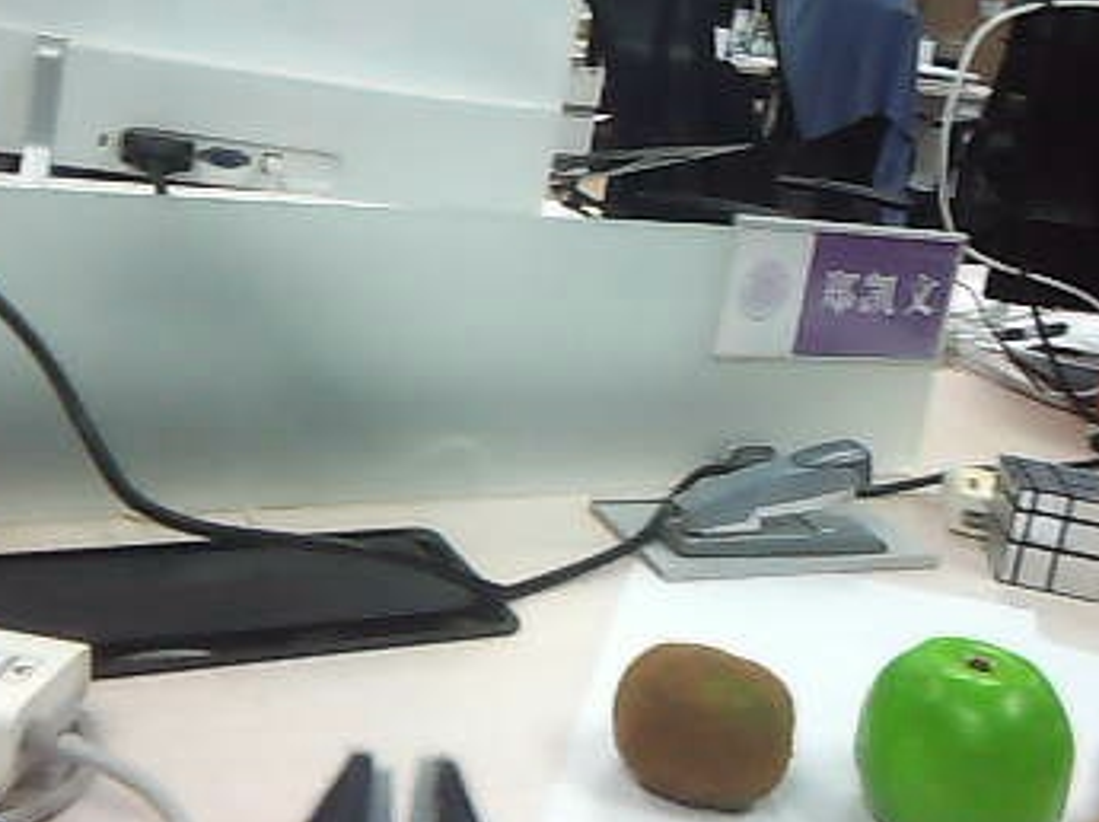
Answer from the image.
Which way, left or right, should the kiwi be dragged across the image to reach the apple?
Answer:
right
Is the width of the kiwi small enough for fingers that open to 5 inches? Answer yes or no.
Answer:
Yes
